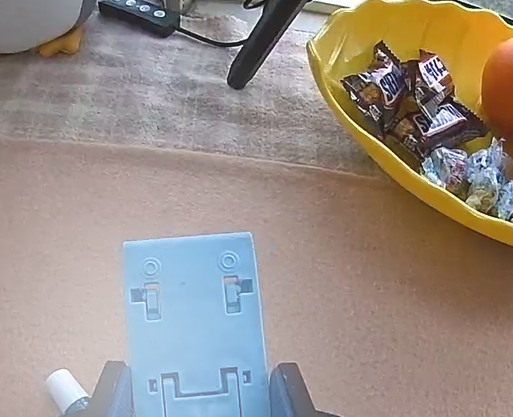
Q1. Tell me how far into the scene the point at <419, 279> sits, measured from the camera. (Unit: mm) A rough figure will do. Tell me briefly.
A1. I'd say 244 mm.

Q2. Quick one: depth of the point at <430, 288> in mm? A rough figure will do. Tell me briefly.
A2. It's 241 mm away.

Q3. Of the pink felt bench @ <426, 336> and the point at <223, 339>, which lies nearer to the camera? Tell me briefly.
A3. the point at <223, 339>

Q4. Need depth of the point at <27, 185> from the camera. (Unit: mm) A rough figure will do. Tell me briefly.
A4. It's roughly 243 mm from the lens.

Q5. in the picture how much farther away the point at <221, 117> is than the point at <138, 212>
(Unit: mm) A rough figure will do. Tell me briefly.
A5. The gap is 49 mm.

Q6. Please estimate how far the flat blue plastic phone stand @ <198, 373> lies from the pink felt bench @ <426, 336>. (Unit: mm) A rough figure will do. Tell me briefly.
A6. About 153 mm apart.

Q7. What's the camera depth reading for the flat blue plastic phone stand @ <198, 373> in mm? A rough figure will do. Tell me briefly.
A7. Approximately 115 mm.

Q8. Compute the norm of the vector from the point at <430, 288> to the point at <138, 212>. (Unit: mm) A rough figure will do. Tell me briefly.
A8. Approximately 163 mm.

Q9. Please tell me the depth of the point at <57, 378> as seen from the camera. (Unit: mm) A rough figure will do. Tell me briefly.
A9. Close to 178 mm.

